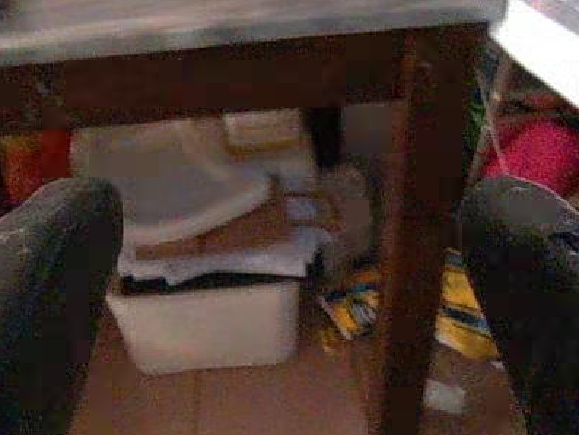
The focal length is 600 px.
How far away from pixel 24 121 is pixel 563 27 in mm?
417

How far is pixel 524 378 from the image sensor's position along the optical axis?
0.083 metres

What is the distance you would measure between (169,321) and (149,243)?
0.415 feet

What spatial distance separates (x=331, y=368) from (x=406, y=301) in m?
0.374

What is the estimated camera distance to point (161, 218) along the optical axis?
916mm

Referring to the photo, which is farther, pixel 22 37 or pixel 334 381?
pixel 334 381

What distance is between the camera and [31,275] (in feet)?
0.221

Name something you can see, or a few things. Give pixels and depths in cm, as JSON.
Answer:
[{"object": "white bin", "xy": [210, 314], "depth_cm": 91.7}]

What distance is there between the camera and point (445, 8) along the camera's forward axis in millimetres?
445

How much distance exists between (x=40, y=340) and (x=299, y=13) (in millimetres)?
417

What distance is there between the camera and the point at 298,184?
102.2 centimetres

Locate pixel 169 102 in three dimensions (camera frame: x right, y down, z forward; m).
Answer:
(-0.100, -0.096, 0.480)

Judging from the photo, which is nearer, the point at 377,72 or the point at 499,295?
the point at 499,295

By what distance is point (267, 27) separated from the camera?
0.436 m

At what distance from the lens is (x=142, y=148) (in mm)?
1016

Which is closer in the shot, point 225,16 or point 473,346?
point 225,16

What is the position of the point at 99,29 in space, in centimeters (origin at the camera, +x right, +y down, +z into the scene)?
(-15.2, -14.9, 45.0)

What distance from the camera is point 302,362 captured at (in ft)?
3.328
